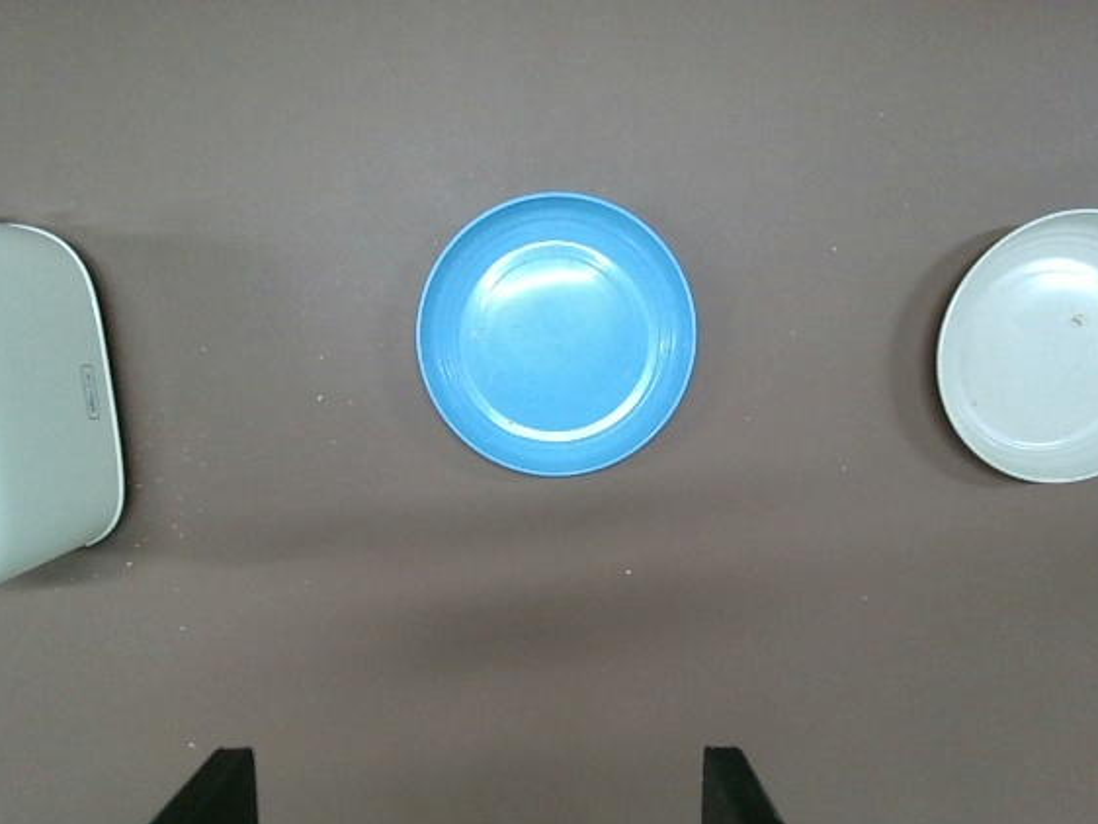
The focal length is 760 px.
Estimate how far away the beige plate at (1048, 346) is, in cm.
55.7
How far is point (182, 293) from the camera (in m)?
0.549
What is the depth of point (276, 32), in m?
0.519
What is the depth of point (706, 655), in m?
0.611
